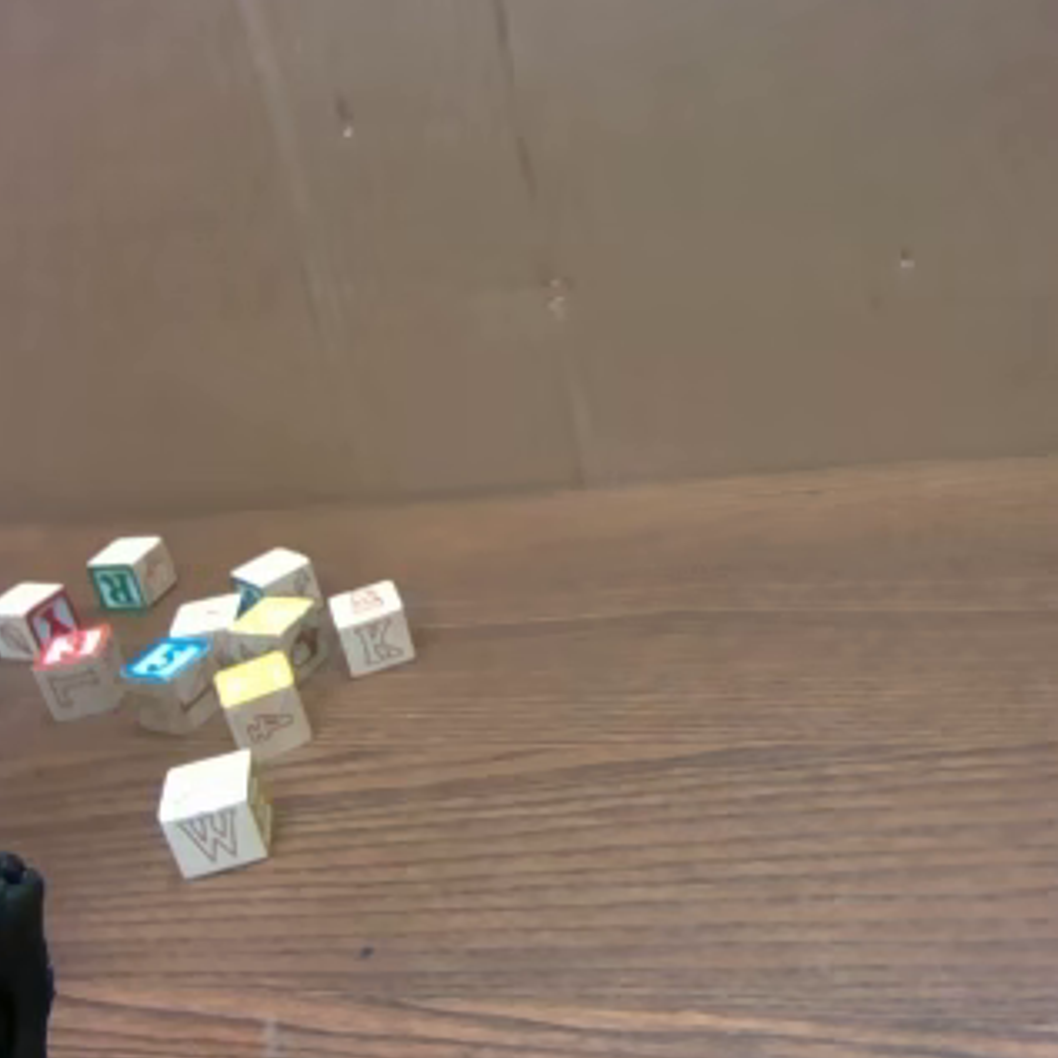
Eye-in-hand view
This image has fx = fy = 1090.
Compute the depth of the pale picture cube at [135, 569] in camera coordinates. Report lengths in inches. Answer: approximately 23.1 inches
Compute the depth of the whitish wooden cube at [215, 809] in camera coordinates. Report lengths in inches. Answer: approximately 14.9 inches
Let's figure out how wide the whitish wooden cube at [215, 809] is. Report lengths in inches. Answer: approximately 1.4 inches
